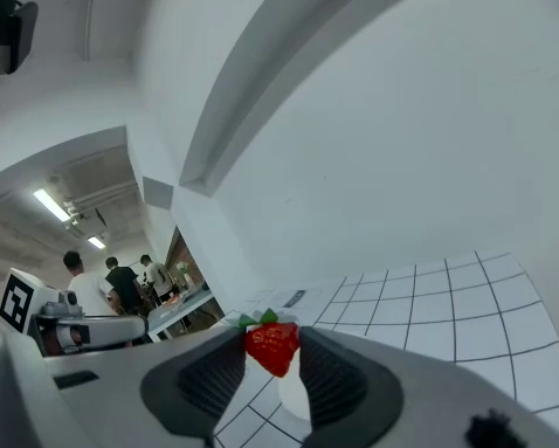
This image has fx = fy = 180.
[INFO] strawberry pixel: column 270, row 346
